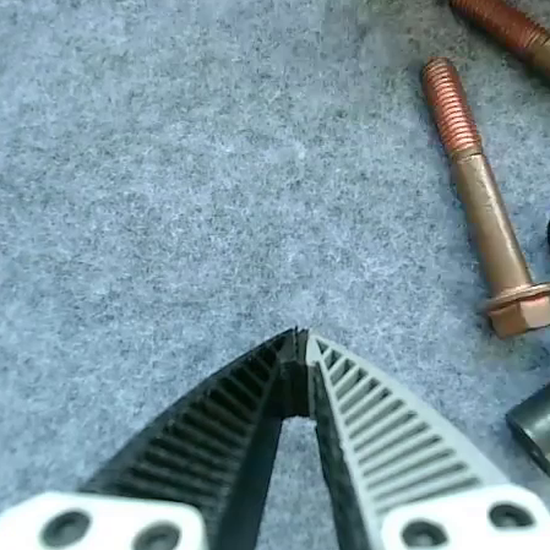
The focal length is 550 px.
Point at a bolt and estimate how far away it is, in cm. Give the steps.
Location: (486, 212)
Endpoints: (454, 67), (528, 329)
Span in pixels = √((528 - 454)² + (329 - 67)²) = 272 px
Physical span ≈ 6.6 cm
Depth = focal length × physical span / span in pixels = 550 × 6.6 / 272 = 13.3 cm
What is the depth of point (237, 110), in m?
0.141
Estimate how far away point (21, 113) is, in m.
0.142
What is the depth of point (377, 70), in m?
0.142
